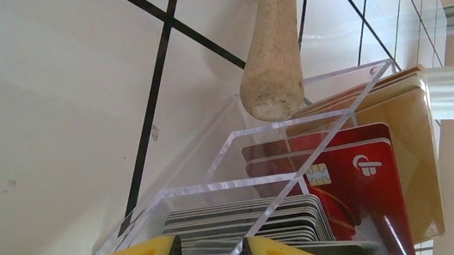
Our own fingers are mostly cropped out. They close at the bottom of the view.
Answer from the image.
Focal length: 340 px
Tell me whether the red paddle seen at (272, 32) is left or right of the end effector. right
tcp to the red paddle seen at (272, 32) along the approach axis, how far about 0.062 metres
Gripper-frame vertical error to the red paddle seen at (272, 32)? 0.048 metres up
